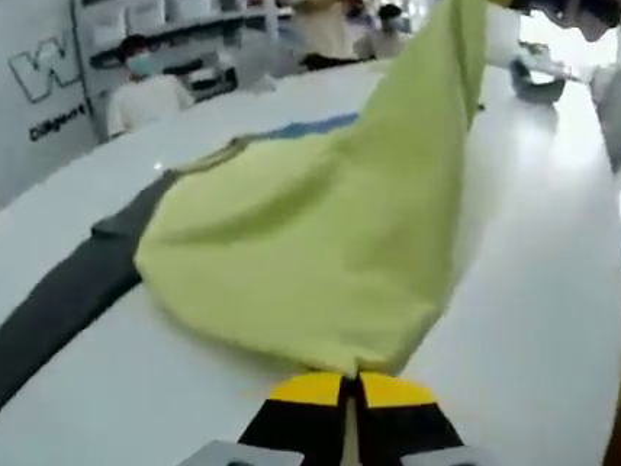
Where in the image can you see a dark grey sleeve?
[35, 324]

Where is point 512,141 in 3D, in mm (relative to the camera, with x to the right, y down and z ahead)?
(283, -133, 357)

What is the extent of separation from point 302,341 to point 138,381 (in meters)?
0.102

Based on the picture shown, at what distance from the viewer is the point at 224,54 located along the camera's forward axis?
7.201 feet

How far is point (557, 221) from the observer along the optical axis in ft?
0.662

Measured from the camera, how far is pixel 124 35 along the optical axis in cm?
148.8

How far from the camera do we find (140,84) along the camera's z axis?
4.523ft

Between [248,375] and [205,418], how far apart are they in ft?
0.108

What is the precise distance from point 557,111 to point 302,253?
29.03 inches

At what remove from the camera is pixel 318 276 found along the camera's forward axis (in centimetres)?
17.9

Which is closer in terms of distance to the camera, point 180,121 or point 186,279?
point 186,279

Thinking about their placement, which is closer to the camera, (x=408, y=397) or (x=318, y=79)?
(x=408, y=397)

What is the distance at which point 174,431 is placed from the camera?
119mm

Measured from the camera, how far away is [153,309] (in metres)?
0.190

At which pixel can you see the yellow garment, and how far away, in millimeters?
(325, 222), 214 millimeters

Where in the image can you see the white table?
(93, 382)

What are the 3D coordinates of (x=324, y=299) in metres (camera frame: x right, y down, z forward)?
(0.007, 0.036, 0.165)

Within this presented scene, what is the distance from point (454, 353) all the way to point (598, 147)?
49.2 centimetres

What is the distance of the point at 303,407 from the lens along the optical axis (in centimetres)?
8.5

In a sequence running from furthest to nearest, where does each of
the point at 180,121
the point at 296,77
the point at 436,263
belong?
the point at 296,77, the point at 180,121, the point at 436,263
